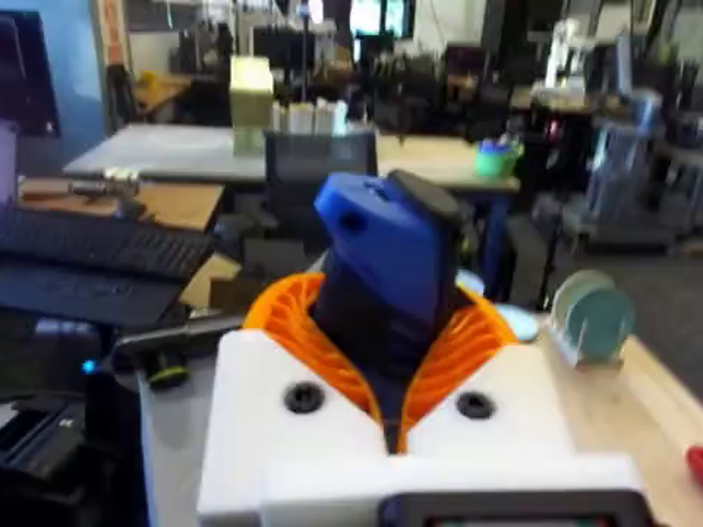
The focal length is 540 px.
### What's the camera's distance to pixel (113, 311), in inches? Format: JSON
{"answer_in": 36.9}

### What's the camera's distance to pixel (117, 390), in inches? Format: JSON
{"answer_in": 12.6}

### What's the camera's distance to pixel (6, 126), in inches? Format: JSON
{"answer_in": 60.8}

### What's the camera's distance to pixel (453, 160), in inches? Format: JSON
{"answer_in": 102.0}

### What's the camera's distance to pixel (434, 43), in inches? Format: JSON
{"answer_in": 204.6}

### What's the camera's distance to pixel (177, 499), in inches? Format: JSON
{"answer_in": 11.2}

